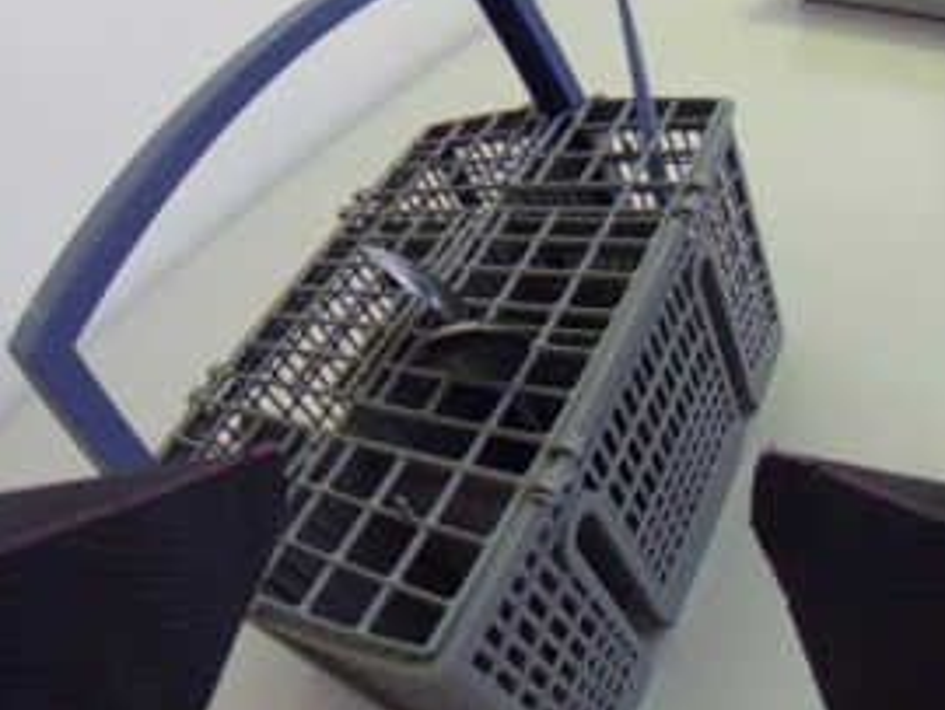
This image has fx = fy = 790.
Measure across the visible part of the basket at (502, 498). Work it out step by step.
True size ≈ 17.5 cm
Edge pixels: (317, 252), (728, 477)
Apparent size = √((728 − 317)² + (477 − 252)²) = 469 px
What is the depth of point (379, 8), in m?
0.726
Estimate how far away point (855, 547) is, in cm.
7.7
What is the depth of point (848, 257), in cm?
35.7
